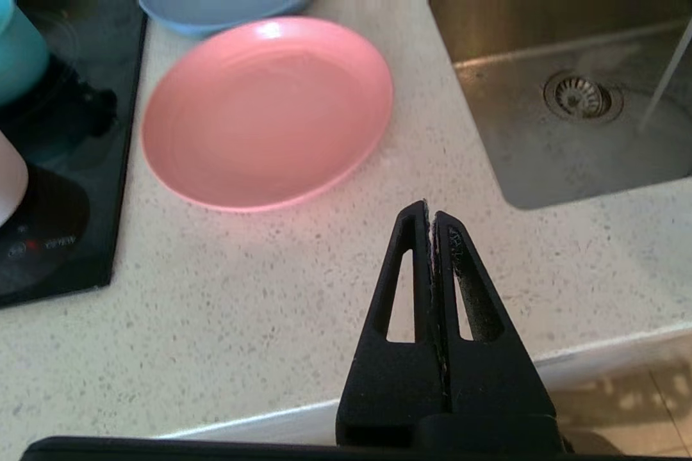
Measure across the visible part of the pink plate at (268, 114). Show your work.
Physical size ≈ 21.0 cm
Opposite edges: (141, 145), (392, 84)
Size in pixels = √((392 - 141)² + (145 - 84)²) = 258 px
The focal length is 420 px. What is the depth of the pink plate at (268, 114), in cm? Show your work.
Depth = focal length · physical size / size in pixels = 420 · 21.0 / 258 = 34.2 cm
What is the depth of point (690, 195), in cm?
29.1
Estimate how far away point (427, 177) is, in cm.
32.0
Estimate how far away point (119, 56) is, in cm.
42.4
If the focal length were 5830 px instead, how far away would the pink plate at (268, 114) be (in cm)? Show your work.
Depth = focal length · physical size / size in pixels = 5830 · 21.0 / 258 = 474.5 cm
